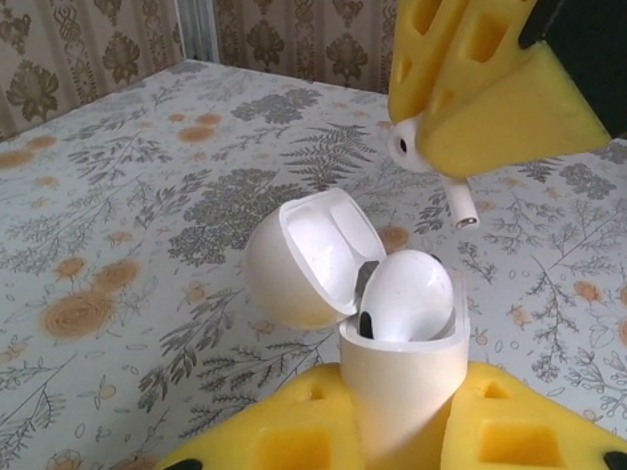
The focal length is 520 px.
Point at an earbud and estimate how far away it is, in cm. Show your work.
Location: (406, 302)
Endpoints: (362, 296), (453, 296)
Size in the image = 453 - 362 = 91 px
Physical size ≈ 1.5 cm
Depth = focal length * physical size / size in the image = 520 * 1.5 / 91 = 8.6 cm
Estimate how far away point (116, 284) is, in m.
0.384
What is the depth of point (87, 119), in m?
0.612
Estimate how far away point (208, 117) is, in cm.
63.1
